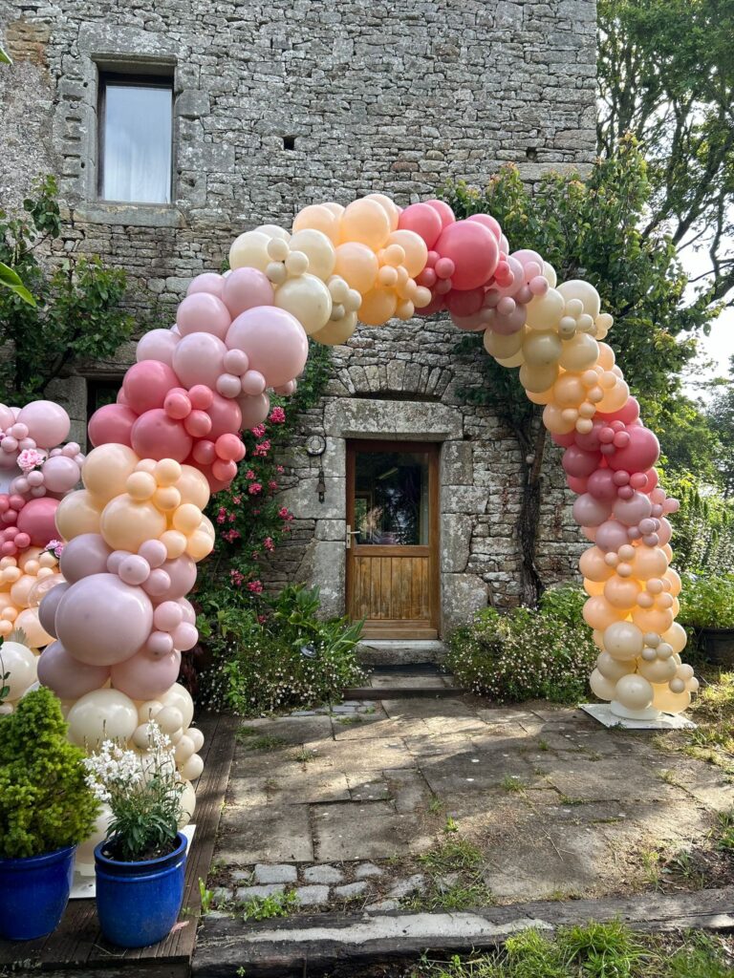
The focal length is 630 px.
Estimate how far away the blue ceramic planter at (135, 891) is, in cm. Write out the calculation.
Endpoints: (109, 841), (109, 944)
Physical size ≈ 32.8 cm
Size in the image = 944 - 841 = 103 px
Depth = focal length × physical size / size in the image = 630 × 32.8 / 103 = 200.6 cm
